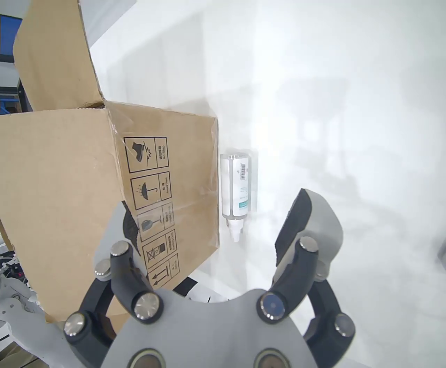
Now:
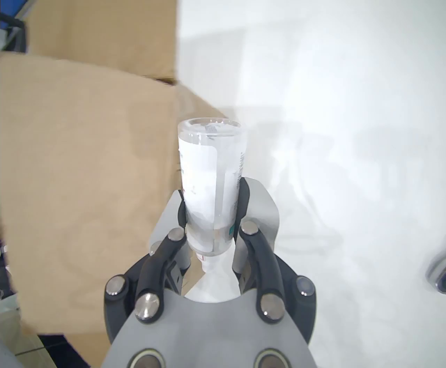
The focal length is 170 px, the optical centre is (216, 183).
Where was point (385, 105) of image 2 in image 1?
[363, 55]
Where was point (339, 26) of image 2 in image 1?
out of view
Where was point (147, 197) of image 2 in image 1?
[110, 205]
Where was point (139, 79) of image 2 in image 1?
[72, 111]
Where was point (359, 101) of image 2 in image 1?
[330, 58]
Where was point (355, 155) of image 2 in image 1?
[336, 123]
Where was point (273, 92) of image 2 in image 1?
[239, 71]
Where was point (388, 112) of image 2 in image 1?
[368, 64]
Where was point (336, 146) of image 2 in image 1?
[313, 117]
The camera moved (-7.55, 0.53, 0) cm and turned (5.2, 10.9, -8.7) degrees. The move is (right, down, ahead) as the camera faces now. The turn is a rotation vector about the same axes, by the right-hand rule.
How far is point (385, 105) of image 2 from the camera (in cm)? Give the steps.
Match in image 1: (363, 55)
Lens distortion: too large to triangulate
Depth ≈ 18.6 cm
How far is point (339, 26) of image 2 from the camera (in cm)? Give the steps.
Match in image 1: out of view, so can't triangulate
Depth ≈ 19.4 cm
